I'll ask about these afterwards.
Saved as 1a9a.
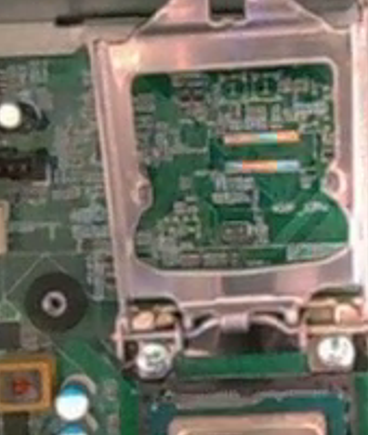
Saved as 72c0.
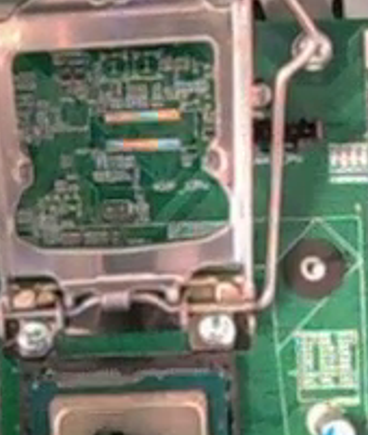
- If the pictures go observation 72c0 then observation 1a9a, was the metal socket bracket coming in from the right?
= no
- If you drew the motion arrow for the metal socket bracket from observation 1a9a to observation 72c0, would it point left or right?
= left
